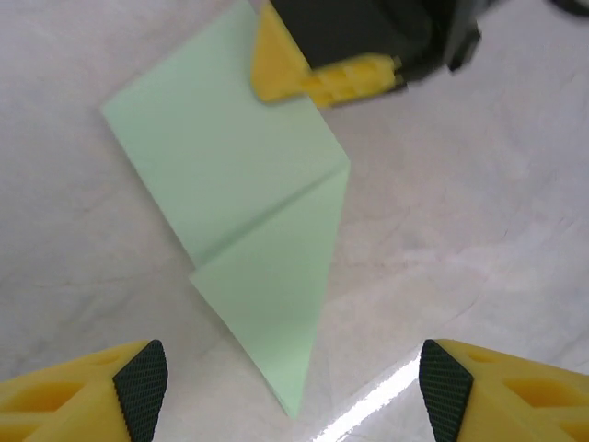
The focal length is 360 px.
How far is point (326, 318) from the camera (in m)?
0.204
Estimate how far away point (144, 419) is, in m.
0.081
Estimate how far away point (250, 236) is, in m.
0.175
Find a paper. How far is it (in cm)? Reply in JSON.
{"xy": [244, 175], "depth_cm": 17.7}
